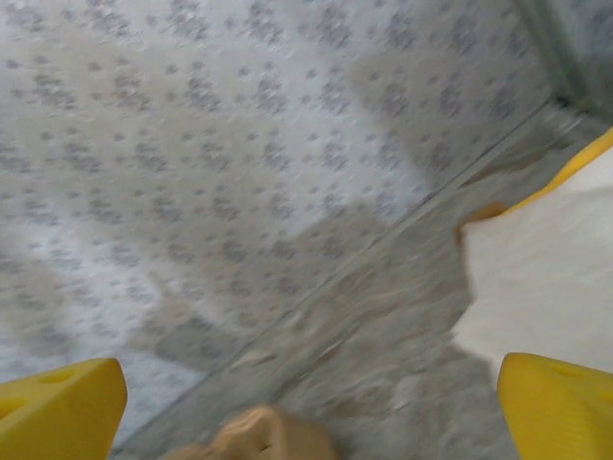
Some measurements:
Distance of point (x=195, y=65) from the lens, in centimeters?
46.7
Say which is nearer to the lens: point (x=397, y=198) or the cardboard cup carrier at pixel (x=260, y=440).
cardboard cup carrier at pixel (x=260, y=440)
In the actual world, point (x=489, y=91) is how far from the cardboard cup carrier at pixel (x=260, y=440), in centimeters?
56.2
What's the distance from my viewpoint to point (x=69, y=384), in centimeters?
7.6
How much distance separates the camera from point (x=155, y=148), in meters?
0.519
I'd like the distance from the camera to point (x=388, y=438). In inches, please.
17.8
